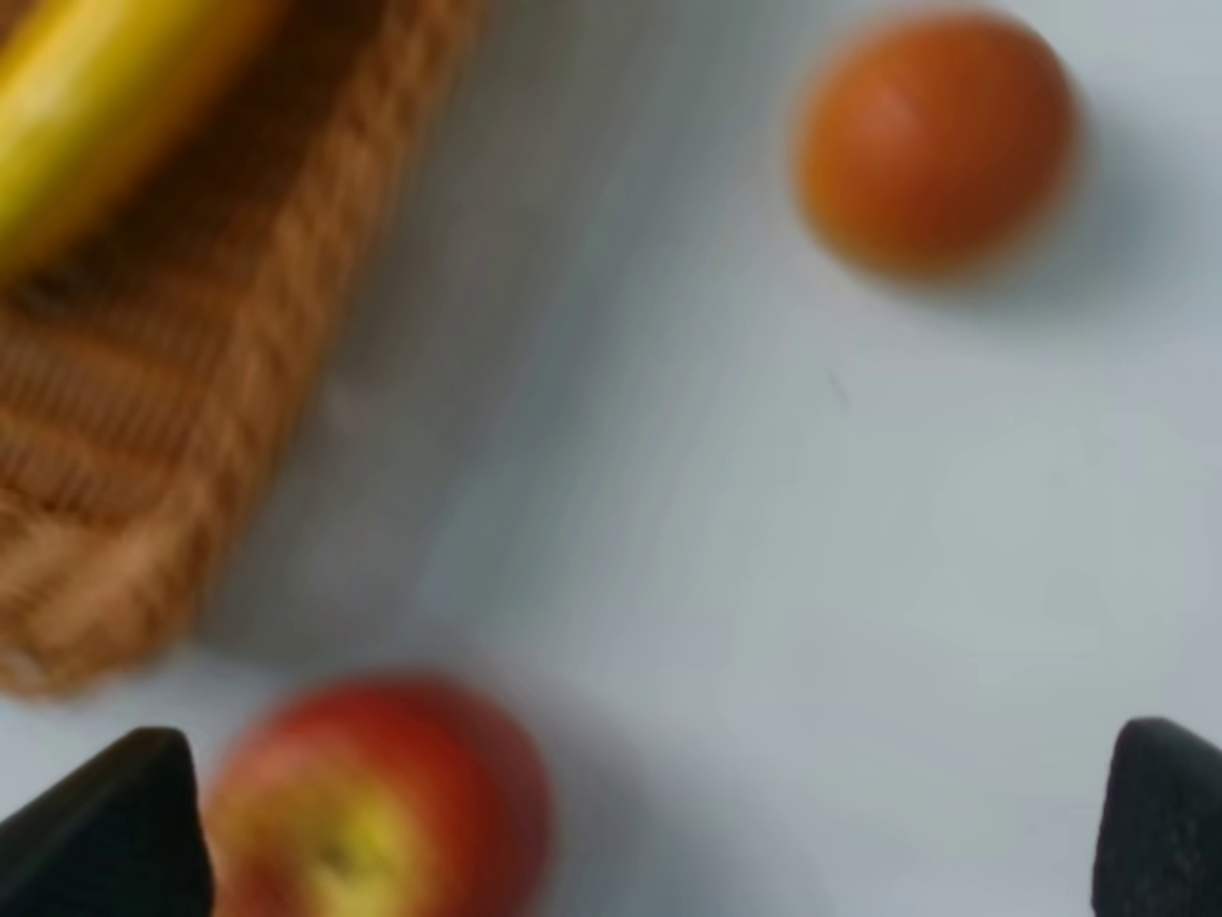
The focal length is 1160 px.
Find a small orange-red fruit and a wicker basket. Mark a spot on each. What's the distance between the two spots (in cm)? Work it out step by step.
Small orange-red fruit: at (934, 136), depth: about 26.6 cm
Wicker basket: at (189, 421), depth: about 30.9 cm
Difference in the image plane: about 19.5 cm
Depth difference = 30.9 - 26.6 = 4.3 cm
Distance = sqrt(difference in the image plane^2 + depth difference^2) = sqrt(19.5^2 + 4.3^2) = 20.0 cm
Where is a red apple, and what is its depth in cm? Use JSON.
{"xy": [371, 803], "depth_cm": 24.9}
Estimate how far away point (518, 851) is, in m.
0.27
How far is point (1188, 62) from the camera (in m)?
0.31
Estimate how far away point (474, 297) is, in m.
0.32
